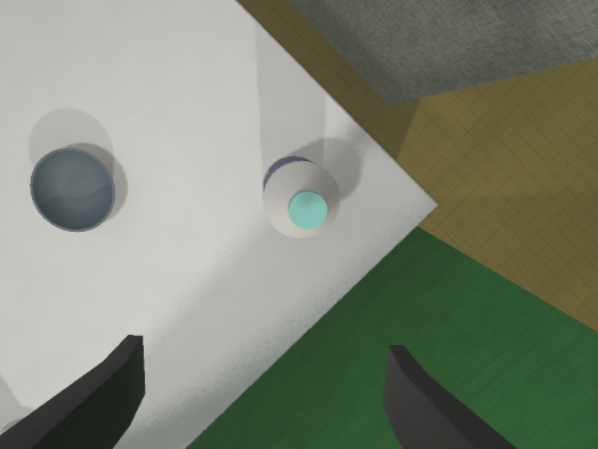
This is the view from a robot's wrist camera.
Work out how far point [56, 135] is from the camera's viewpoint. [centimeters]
Around 43.8 centimeters
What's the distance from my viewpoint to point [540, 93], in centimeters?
Around 128.1 centimeters
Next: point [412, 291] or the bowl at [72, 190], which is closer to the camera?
The bowl at [72, 190]
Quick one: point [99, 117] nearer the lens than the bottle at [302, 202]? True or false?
False
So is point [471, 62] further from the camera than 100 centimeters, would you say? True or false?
False
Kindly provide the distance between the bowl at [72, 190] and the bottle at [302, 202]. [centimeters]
Around 29.7 centimeters
